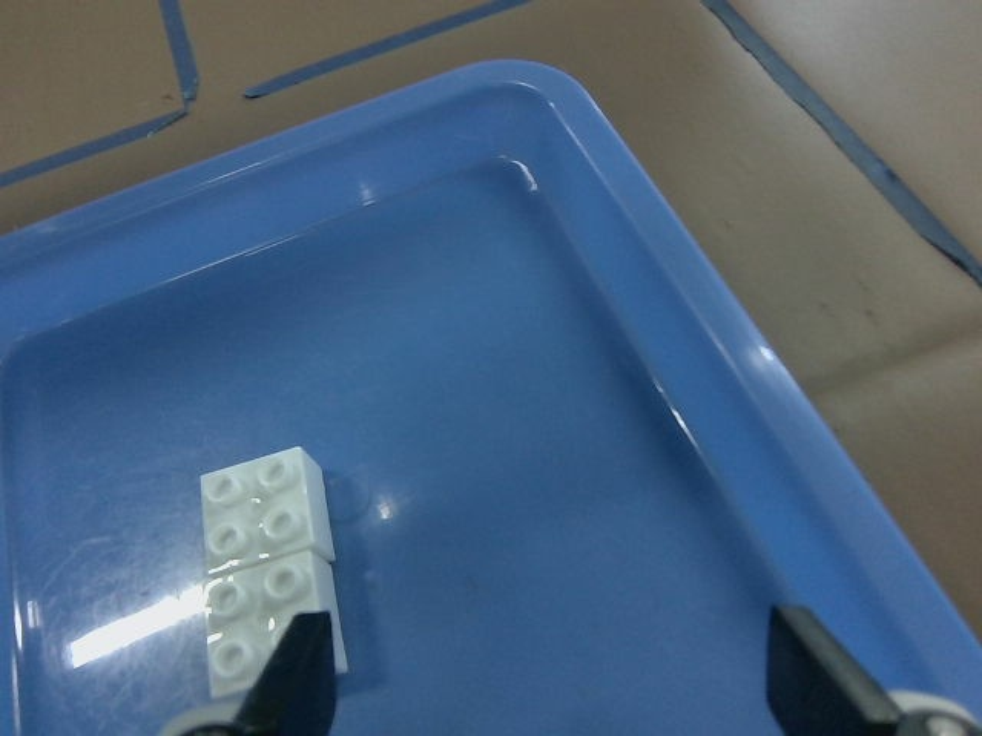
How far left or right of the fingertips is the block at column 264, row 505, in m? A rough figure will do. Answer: 0.08 left
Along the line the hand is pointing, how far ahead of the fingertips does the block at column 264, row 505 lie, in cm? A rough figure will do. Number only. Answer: 6
